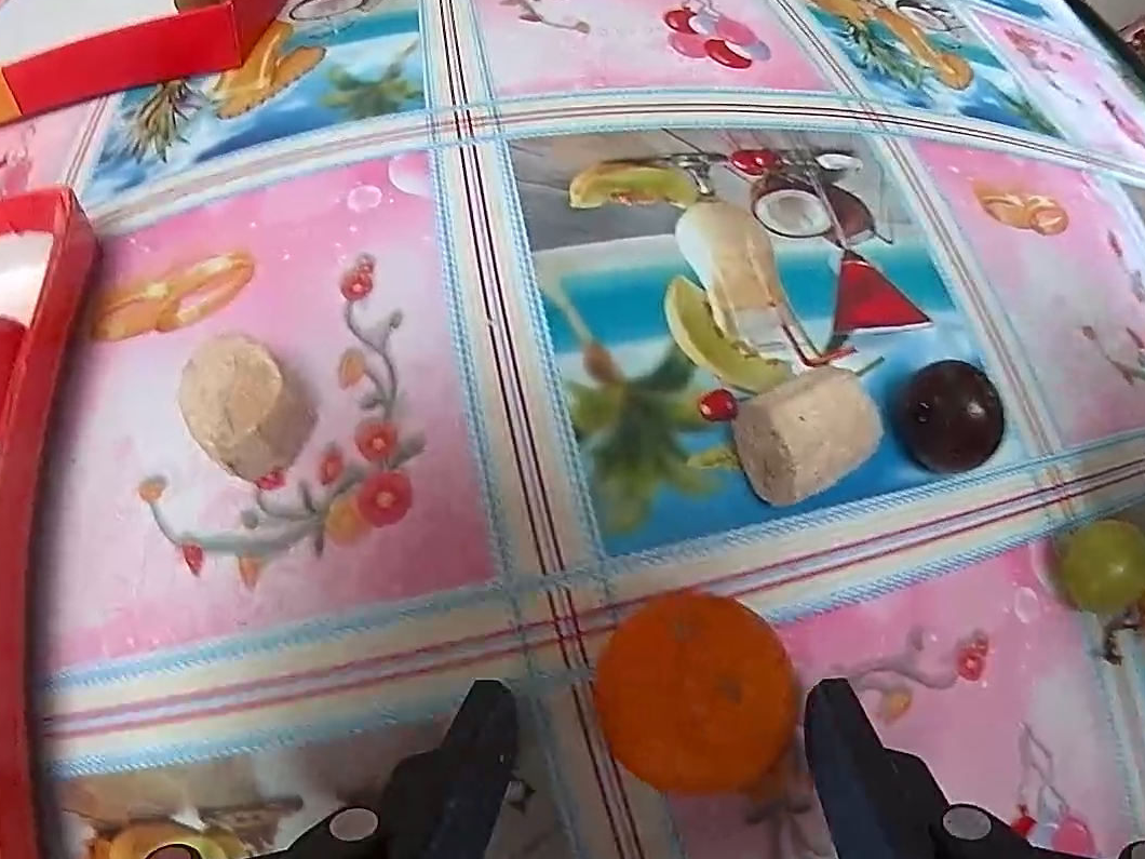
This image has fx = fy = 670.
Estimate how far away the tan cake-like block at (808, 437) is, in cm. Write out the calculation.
True size ≈ 2.3 cm
Edge pixels: (782, 384), (833, 485)
Size in the image = √((833 − 782)² + (485 − 384)²) = 113 px
Distance = focal length × true size ÷ size in the image = 670 × 2.3 ÷ 113 = 13.6 cm
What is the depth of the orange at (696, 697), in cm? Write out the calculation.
True size ≈ 3.9 cm
Edge pixels: (696, 591), (696, 796)
Size in the image = 796 − 591 = 205 px
Distance = focal length × true size ÷ size in the image = 670 × 3.9 ÷ 205 = 12.7 cm
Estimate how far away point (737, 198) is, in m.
0.178
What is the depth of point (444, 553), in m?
0.133
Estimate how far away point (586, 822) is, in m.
0.121
